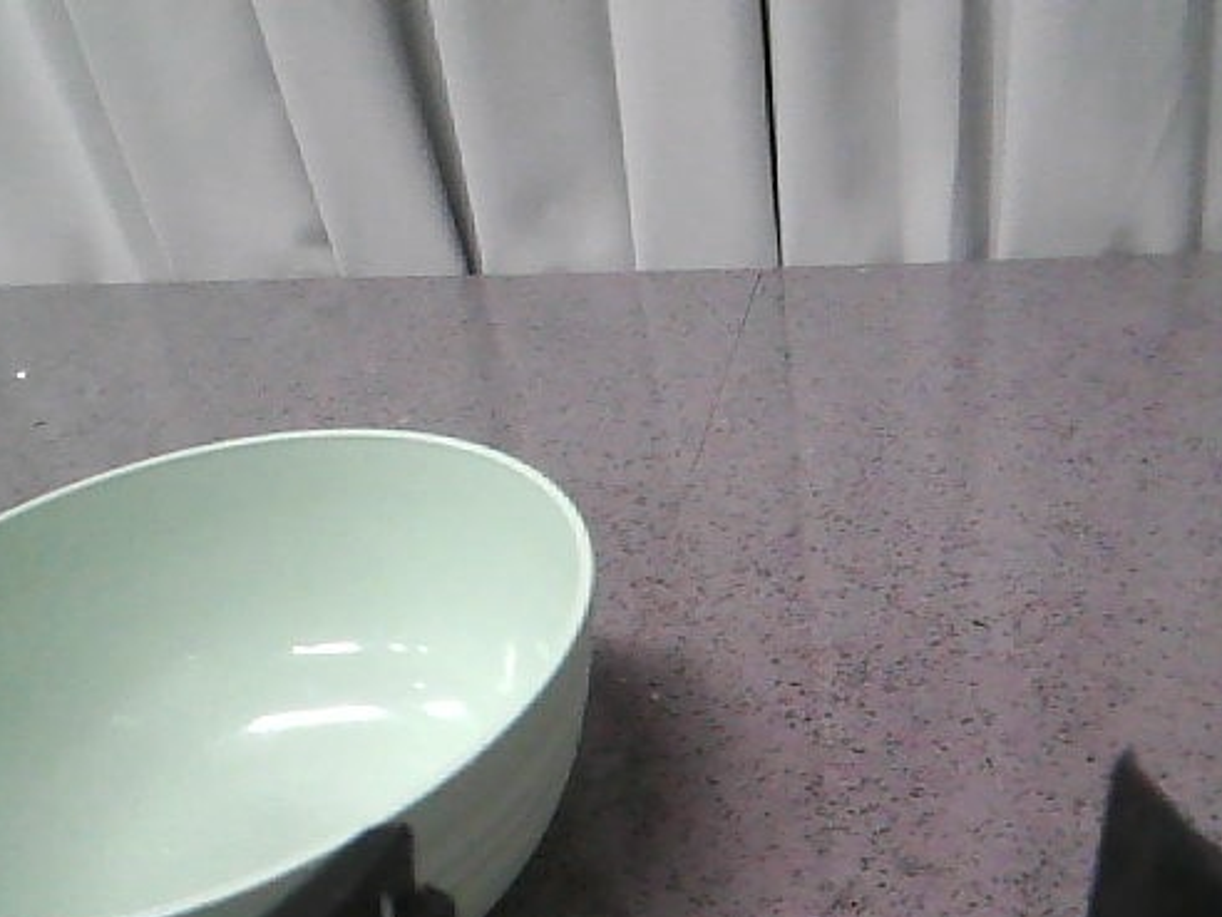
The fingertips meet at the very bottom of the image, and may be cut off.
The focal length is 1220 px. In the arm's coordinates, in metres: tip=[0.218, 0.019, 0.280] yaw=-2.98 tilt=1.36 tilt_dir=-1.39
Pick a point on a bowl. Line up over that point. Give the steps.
Bowl: at (239, 652)
Spot straight below the gripper: below the picture
Gap right in the picture ~ -0.177 m
Gap up in the picture ~ 0.236 m
Picture right, in the arm's axes = (cos(yaw), sin(yaw)) = (cos(-2.98), sin(-2.98)) = (-0.987, -0.161)
Picture up, in the arm's axes = (-sin(yaw), cos(yaw)) = (0.161, -0.987)
Move = gap right * picture right + gap up * picture up = -0.177 * (-0.987, -0.161) + 0.236 * (0.161, -0.987) = (0.213, -0.204) m
Goal = tip + move = (0.218, 0.019) + (0.213, -0.204) = (0.431, -0.185) m
Distance to move = sqrt(0.213**2 + (-0.204)**2) = 0.295 m
Already lined up (within 0.02 m)? 0.295 >= 0.02, so no
